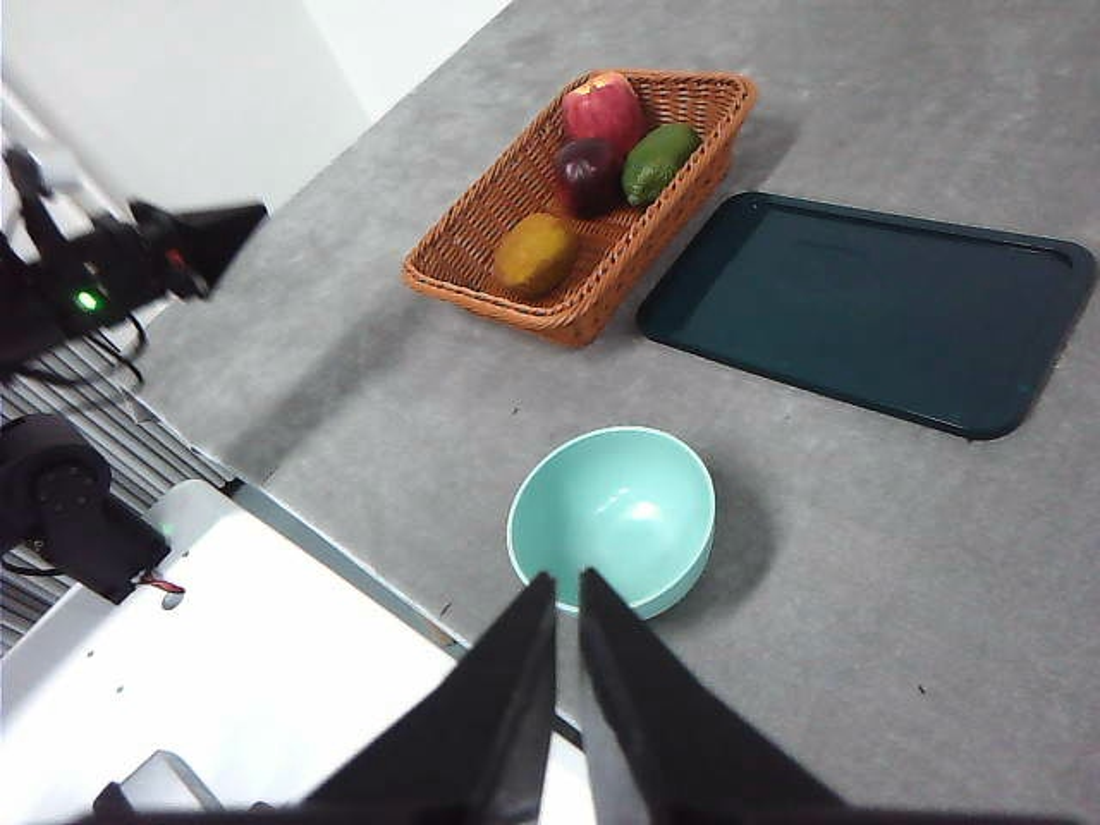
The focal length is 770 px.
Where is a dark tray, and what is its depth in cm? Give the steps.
Location: (867, 311)
Opposite edges: (691, 242), (1061, 353)
Size in the image = √((1061 − 691)² + (353 − 242)²) = 386 px
Actual size ≈ 26.9 cm
Distance from the camera = focal length × actual size / size in the image = 770 × 26.9 / 386 = 53.7 cm
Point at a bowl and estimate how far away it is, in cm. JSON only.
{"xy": [611, 516], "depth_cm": 48.2}
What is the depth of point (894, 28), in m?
0.712
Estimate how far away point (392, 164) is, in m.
0.871
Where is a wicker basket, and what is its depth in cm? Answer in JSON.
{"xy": [585, 293], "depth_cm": 54.1}
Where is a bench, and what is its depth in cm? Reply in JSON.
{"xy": [896, 516], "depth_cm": 43.2}
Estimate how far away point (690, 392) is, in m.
0.533
